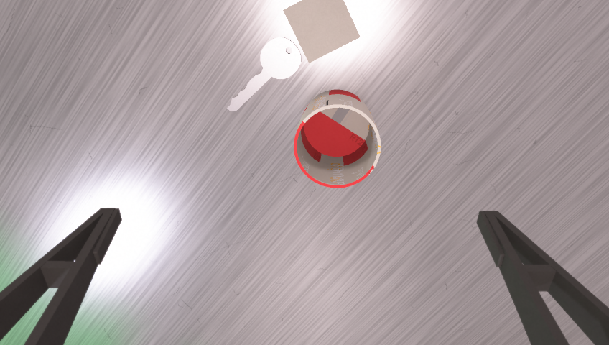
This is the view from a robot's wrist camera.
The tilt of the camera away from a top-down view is 20°.
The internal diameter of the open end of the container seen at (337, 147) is 4.2 cm.
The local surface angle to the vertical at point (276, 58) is 90°.
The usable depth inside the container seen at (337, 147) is 4.6 cm.
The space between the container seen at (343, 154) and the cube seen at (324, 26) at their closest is 2.1 cm.
